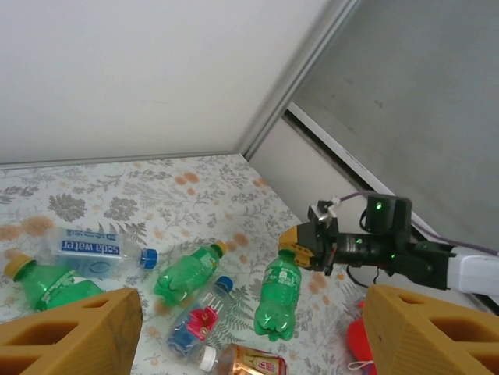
<question>Which horizontal direction in the camera image points from the yellow cap near (14, 266) toward the blue-capped bottle near (96, 254): right or left?
A. right B. left</question>
<answer>A. right</answer>
<question>If this image were projected onto a thin screen and watched from behind the screen, would the blue-capped bottle near (96, 254) appear to the left or right of the yellow cap near (14, 266)?
A. left B. right</question>
<answer>A. left</answer>
